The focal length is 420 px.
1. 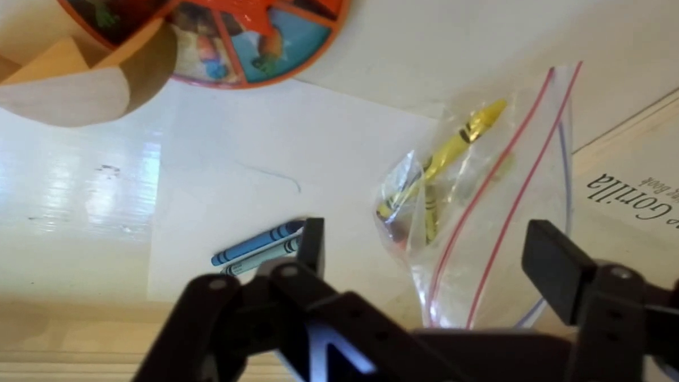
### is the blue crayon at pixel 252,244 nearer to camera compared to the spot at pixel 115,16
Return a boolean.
false

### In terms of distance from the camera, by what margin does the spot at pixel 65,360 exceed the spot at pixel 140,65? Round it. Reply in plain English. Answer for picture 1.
The range offset of the spot at pixel 65,360 beyond the spot at pixel 140,65 is 23 centimetres.

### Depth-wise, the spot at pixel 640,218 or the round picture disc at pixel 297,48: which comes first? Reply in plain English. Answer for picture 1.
Between the spot at pixel 640,218 and the round picture disc at pixel 297,48, the one more in the foreground is the round picture disc at pixel 297,48.

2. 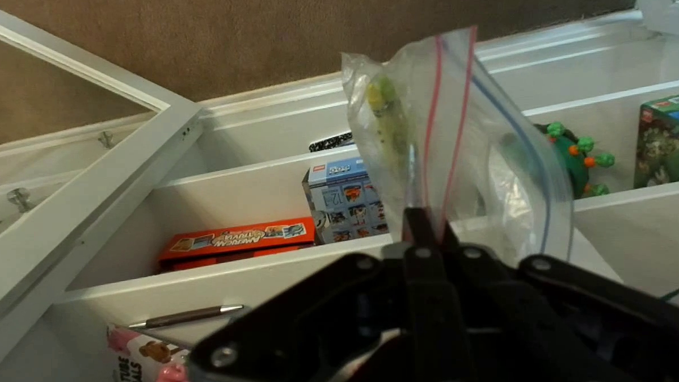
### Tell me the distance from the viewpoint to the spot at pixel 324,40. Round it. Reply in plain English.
The picture puts the spot at pixel 324,40 at a depth of 102 centimetres.

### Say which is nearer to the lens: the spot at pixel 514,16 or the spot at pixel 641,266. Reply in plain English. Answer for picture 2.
Of the spot at pixel 514,16 and the spot at pixel 641,266, the one in front from the camera's view is the spot at pixel 641,266.

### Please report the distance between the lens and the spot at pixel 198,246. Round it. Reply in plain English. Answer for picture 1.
The depth at the spot at pixel 198,246 is 29 centimetres.

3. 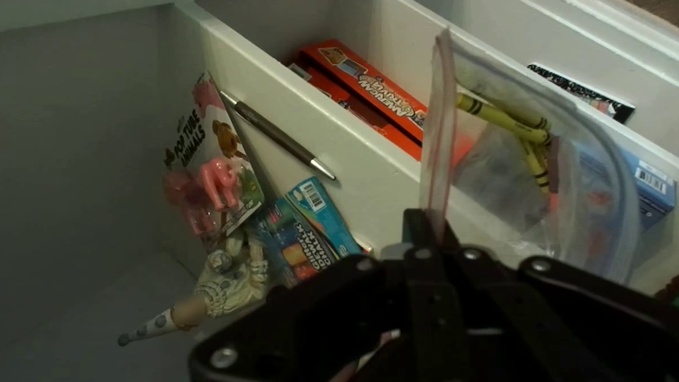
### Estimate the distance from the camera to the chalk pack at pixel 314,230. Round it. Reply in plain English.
Looking through the camera, the chalk pack at pixel 314,230 is about 36 centimetres away.

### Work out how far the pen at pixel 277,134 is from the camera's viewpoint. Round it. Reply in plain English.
The picture puts the pen at pixel 277,134 at a depth of 36 centimetres.

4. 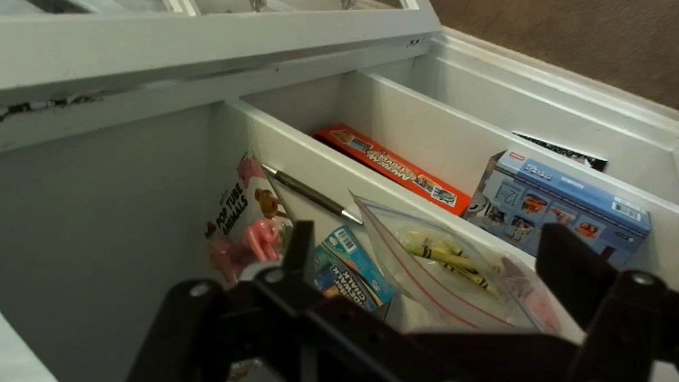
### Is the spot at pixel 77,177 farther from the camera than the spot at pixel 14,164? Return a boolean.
true

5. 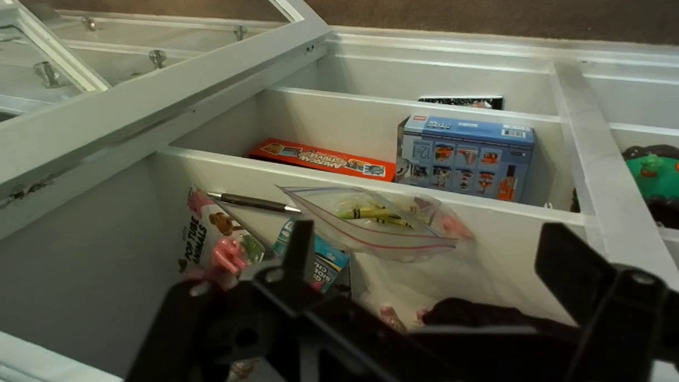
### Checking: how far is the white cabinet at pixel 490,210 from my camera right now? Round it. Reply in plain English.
Relative to the camera, the white cabinet at pixel 490,210 sits at a depth of 42 centimetres.

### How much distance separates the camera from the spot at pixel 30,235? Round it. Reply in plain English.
Measured from the camera, the spot at pixel 30,235 is 43 centimetres away.

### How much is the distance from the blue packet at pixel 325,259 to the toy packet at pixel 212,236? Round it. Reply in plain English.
From the blue packet at pixel 325,259 to the toy packet at pixel 212,236 it is 17 centimetres.

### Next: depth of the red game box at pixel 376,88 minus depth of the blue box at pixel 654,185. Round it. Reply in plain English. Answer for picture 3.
Taking the blue box at pixel 654,185 as the reference, the red game box at pixel 376,88 is farther away by 16 centimetres.

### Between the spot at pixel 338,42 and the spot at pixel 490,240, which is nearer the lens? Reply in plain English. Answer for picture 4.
Looking at the spot at pixel 490,240 and the spot at pixel 338,42, what sits nearer the lens is the spot at pixel 490,240.

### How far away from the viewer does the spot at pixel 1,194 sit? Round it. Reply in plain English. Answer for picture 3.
The range from the camera to the spot at pixel 1,194 is 39 centimetres.

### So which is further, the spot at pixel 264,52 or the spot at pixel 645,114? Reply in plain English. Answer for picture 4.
Of the spot at pixel 264,52 and the spot at pixel 645,114, the more remote from the camera is the spot at pixel 645,114.

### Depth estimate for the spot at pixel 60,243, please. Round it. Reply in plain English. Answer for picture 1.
The camera is separated from the spot at pixel 60,243 by 28 centimetres.

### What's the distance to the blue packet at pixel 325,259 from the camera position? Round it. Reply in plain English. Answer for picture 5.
Along the camera's viewing axis, the blue packet at pixel 325,259 is 49 centimetres out.

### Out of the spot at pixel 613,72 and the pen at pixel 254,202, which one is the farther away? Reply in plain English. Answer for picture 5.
Between the spot at pixel 613,72 and the pen at pixel 254,202, the more distant from the lens is the spot at pixel 613,72.

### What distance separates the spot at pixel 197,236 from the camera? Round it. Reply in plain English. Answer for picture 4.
The depth of the spot at pixel 197,236 is 60 centimetres.

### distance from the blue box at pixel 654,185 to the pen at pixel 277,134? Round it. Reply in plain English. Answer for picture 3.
The distance from the blue box at pixel 654,185 to the pen at pixel 277,134 is 39 centimetres.

